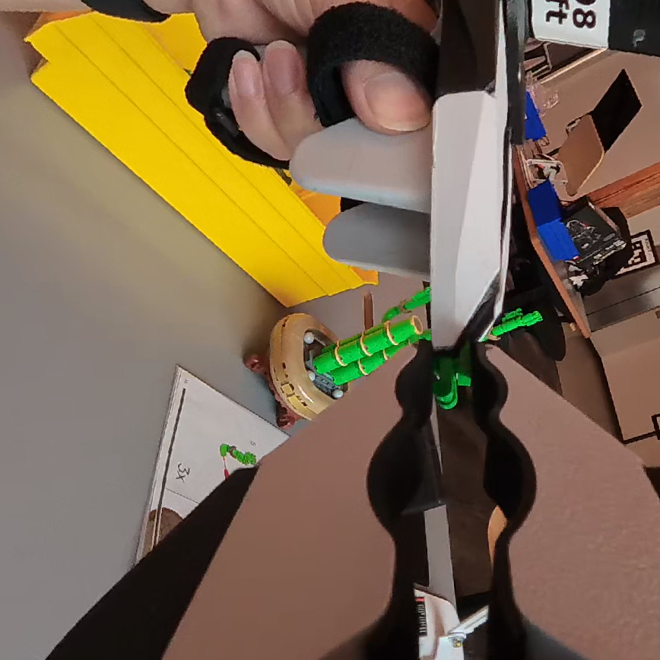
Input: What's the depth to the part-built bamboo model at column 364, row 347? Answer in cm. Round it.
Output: 52 cm
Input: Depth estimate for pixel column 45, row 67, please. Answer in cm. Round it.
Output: 48 cm
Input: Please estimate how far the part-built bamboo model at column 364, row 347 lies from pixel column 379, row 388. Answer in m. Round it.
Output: 0.40 m
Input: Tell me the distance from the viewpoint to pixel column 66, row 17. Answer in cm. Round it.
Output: 45 cm
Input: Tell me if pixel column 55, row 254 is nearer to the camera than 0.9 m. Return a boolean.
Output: true
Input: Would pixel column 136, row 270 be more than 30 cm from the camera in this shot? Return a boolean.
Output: true
